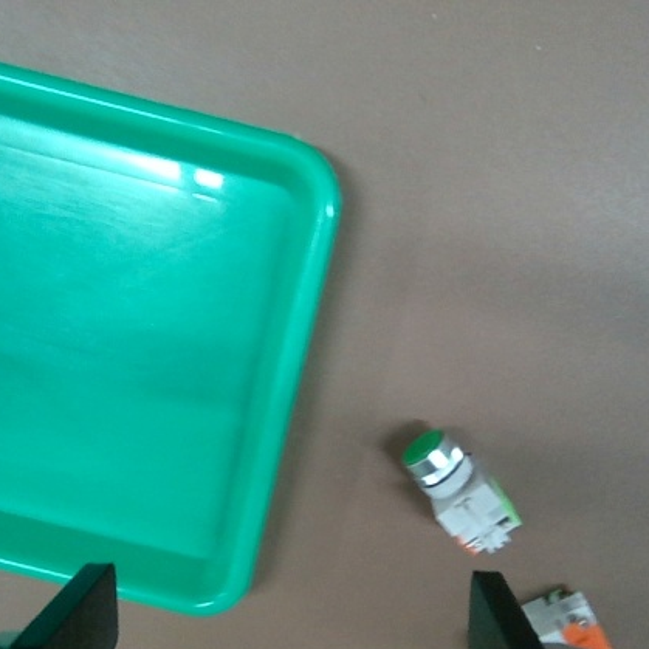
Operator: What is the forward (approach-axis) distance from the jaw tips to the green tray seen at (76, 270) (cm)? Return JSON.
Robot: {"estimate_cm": 14.0}
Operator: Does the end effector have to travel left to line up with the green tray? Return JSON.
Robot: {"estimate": true}
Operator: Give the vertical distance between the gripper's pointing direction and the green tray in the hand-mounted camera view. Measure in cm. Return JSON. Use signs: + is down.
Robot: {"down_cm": -10.4}
